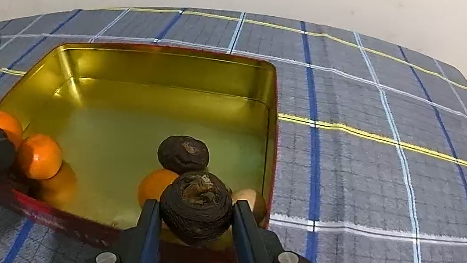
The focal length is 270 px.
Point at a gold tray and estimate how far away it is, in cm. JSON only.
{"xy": [108, 101], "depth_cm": 26.8}
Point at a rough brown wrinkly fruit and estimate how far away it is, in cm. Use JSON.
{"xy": [196, 204], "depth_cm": 11.2}
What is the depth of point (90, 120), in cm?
25.1
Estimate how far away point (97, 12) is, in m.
0.448
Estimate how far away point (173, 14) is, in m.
0.425
